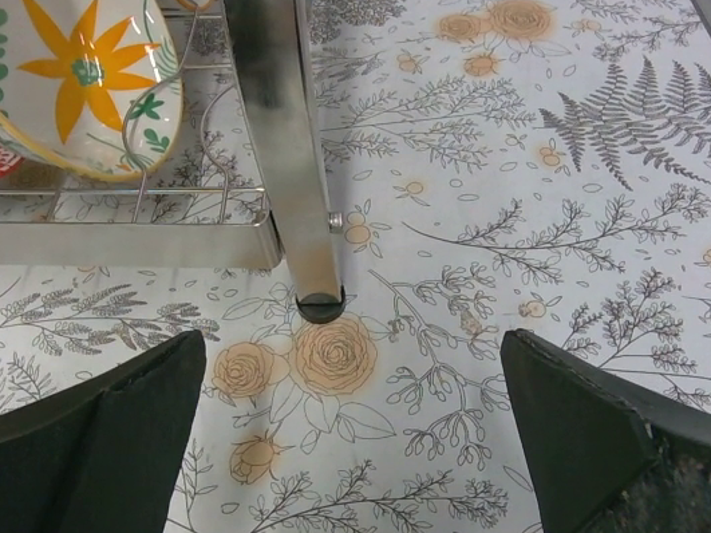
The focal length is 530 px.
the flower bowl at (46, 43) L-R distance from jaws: Left by 146 mm.
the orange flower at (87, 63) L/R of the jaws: Left.
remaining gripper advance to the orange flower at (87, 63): 165 mm.
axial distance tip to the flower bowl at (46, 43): 159 mm.
